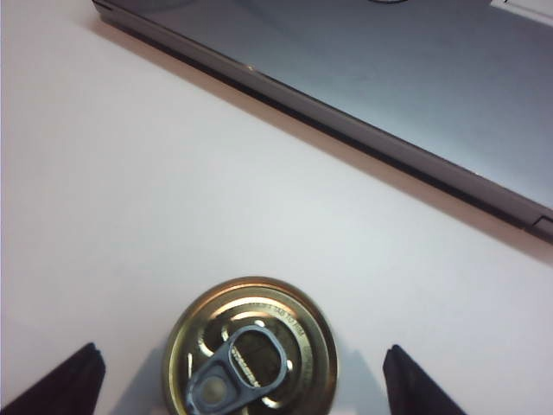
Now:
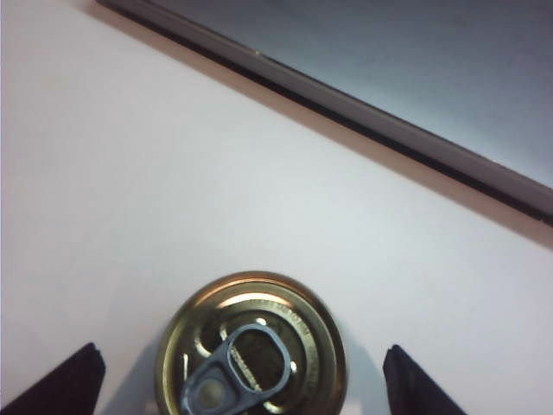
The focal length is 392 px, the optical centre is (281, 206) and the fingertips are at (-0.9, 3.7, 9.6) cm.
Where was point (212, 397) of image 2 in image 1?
[215, 393]
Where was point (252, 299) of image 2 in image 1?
[251, 302]
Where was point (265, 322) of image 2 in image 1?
[263, 324]
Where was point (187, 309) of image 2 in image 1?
[191, 313]
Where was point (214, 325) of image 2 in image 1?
[216, 326]
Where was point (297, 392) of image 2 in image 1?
[293, 388]
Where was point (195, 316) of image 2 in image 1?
[199, 318]
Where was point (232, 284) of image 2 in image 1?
[232, 289]
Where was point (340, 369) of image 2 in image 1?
[333, 366]
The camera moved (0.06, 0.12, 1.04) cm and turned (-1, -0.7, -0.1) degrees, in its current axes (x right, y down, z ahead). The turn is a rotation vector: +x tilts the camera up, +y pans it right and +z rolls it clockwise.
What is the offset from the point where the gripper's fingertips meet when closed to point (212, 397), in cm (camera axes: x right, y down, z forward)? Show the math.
Same point in image 1: (215, 393)
Lens distortion: small
Without the rotation = (215, 393) rotated by (1, 0.7, 0.1) degrees = (220, 384)
Parallax in y = 384 - 397 = -13 px
Pixels from centre = 384 - 206 = 178 px
Depth = (focal length · move down - pixels from centre · move ahead) / parallax = (392 · 0.12 - 178 · 1.04) / (-13) = (47.04 - 185.12) / (-13) = -138.08 / (-13) = 10.6 cm
Right of the camera = (x - centre x) · depth / focal length = (212 - 281) · 10.6 / 392 = -1.9 cm
Down from the camera = (y - centre y) · depth / focal length = (397 - 206) · 10.6 / 392 = 5.2 cm
Offset = (right, down, depth) - fingertips = (-1.9, 5.2, 10.6) - (-0.9, 3.7, 9.6) = (-1.0, 1.5, 1.0) cm
Is that point where the fingertips would close? maybe
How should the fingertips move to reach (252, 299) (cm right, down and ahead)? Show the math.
Same point in image 1: (251, 302)
Lens distortion: small
Without the rotation = (251, 302) rotated by (1, 0.7, 0.1) degrees = (256, 295)
Parallax in x = 256 - 252 = 4 px, too small to triangulate
Depth ≈ 12.4 cm
Right of the camera = (x - centre x) · depth / focal length = (252 - 281) · 12.4 / 392 = -0.9 cm
Down from the camera = (y - centre y) · depth / focal length = (299 - 206) · 12.4 / 392 = 2.9 cm
Offset = (right, down, depth) - fingertips = (-0.9, 2.9, 12.4) - (-0.9, 3.7, 9.6) = (0.0, -0.8, 2.8) cm
Is that point where the fingertips would close? no
